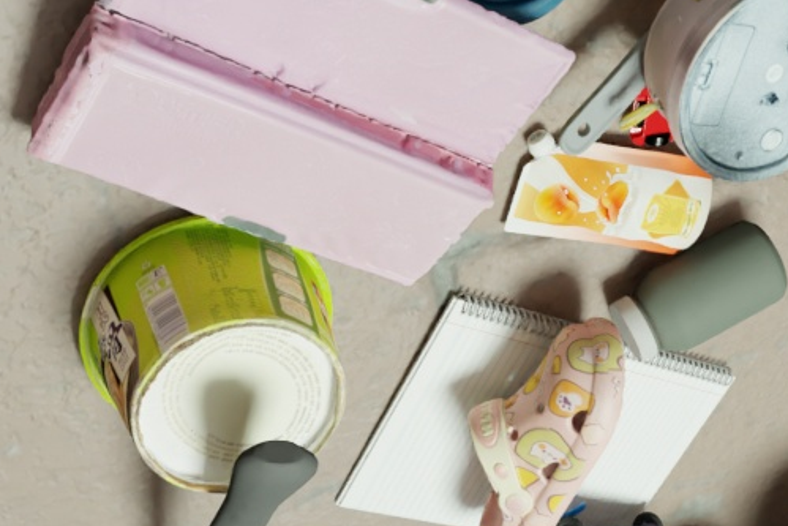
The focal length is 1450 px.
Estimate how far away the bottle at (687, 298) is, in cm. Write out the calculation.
Endpoints: (622, 337), (777, 250)
True size ≈ 11.6 cm
Size in pixels = √((777 − 622)² + (337 − 250)²) = 178 px
Distance = focal length × true size / size in pixels = 1450 × 11.6 / 178 = 94.5 cm
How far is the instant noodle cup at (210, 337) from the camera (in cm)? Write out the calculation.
Endpoints: (205, 218), (205, 492)
True size ≈ 15.4 cm
Size in pixels = 492 − 218 = 274 px
Distance = focal length × true size / size in pixels = 1450 × 15.4 / 274 = 81.5 cm
